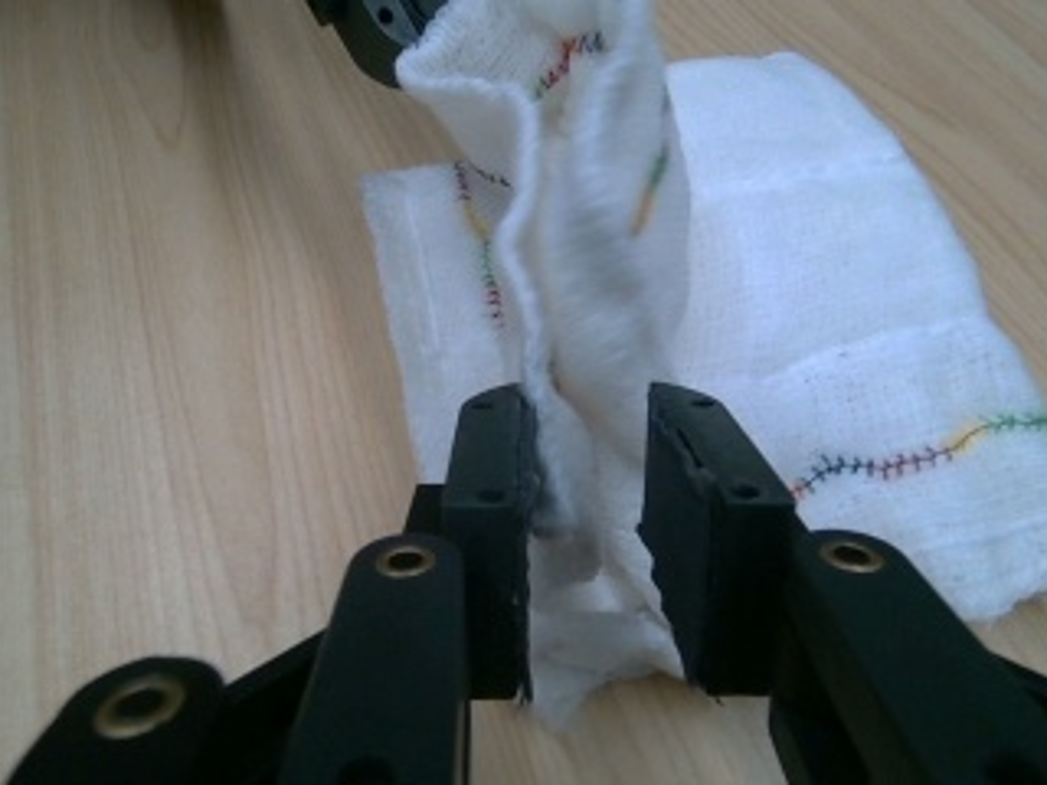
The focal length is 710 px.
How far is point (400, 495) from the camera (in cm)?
14.7
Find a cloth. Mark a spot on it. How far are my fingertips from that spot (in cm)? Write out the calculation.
Where the fingertips would meet: at (584, 446), depth ≈ 11.2 cm
Cloth: at (721, 224), depth ≈ 14.8 cm
Ahead = object depth − fingertip depth = 14.8 − 11.2 = 3.6 cm
Right of the fingertips ≈ 3.2 cm
Down from the fingertips ≈ -4.4 cm
Distance = √(ahead² + right² + down²) = √(3.6² + 3.2² + (-4.4)²) = 6.5 cm
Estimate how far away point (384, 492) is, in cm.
14.7
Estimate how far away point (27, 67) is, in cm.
21.3
